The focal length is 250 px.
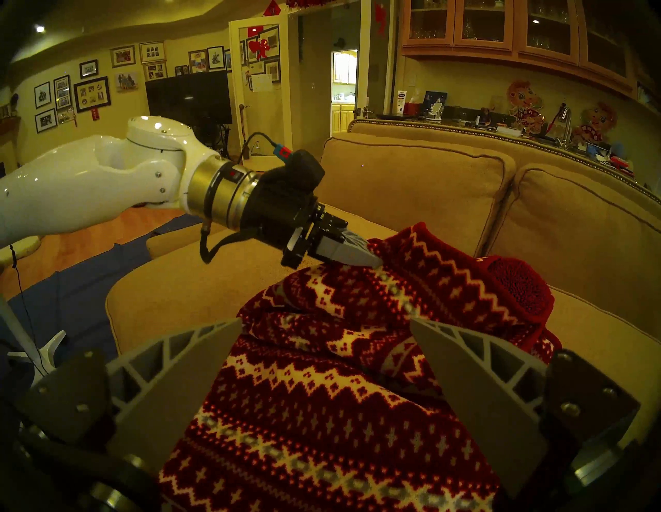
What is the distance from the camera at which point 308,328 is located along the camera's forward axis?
0.881ft

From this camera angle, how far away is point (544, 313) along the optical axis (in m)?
0.225

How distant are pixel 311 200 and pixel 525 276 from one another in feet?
0.887

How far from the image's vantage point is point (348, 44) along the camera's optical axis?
3.063 m

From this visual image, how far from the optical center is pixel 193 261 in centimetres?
57.4

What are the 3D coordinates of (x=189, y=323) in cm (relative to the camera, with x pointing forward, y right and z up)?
(41.6, -23.7, -12.1)

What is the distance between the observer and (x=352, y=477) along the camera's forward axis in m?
0.151

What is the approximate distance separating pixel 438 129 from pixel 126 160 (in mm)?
933

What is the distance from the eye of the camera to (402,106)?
6.280 feet

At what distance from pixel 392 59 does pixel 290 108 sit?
5.218 feet

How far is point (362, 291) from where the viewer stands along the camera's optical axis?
0.918 ft

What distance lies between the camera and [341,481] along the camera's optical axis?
0.503ft

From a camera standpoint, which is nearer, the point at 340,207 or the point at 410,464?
the point at 410,464

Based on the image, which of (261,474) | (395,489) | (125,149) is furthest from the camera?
(125,149)

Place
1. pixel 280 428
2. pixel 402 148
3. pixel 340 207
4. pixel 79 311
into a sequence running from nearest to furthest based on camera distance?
1. pixel 280 428
2. pixel 402 148
3. pixel 340 207
4. pixel 79 311

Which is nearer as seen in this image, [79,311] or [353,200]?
[353,200]

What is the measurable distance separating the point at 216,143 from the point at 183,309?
4174mm

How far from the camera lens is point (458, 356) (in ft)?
0.248

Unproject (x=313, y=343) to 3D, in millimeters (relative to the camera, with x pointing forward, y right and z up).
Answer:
(261, -13, -95)

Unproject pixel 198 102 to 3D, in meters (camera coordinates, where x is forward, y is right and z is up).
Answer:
(3.672, -2.034, 2.416)

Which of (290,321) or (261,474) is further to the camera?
(290,321)

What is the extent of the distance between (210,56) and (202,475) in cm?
534.3

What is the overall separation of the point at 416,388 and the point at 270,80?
390.2 centimetres
